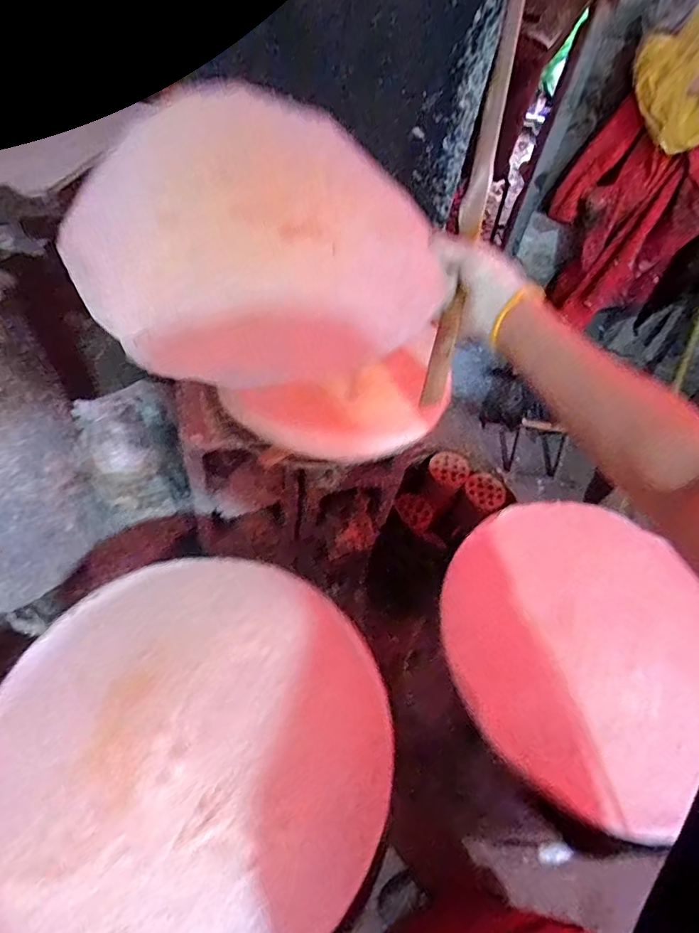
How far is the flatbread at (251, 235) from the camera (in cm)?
49.0
